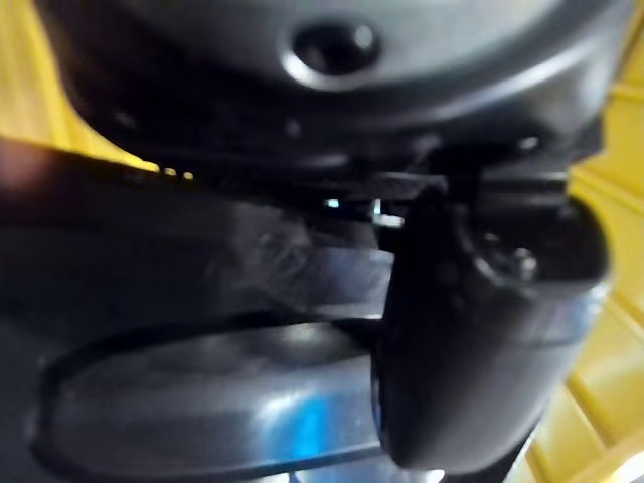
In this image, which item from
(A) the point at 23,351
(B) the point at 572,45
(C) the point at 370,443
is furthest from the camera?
(C) the point at 370,443

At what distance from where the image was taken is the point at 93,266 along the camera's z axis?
63mm

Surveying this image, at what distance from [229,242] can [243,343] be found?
27 mm

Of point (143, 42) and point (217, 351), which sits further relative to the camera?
point (217, 351)

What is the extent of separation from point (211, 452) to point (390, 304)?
0.061m

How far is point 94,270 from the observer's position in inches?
2.48

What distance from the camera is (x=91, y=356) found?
0.068 m

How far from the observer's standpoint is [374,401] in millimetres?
78

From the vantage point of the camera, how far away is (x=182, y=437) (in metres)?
0.075

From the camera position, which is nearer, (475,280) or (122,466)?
(475,280)

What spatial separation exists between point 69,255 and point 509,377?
0.285 feet

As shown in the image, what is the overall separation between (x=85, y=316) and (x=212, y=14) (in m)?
0.064

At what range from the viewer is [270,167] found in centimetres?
5.4

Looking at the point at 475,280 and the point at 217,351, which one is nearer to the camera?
the point at 475,280

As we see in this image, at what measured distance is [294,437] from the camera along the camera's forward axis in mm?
83

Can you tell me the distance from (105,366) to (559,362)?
3.65 inches

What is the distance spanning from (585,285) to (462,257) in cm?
1.7

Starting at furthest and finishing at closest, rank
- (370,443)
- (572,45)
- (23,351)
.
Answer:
(370,443) > (23,351) > (572,45)

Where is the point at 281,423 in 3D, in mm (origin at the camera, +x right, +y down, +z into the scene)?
(-15, 45, 81)

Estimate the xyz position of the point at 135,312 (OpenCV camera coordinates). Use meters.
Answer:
(-0.045, 0.012, 0.068)

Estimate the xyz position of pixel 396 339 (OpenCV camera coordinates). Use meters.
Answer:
(0.013, 0.018, 0.065)

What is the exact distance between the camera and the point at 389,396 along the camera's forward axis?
7.0 cm

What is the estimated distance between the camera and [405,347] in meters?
0.062
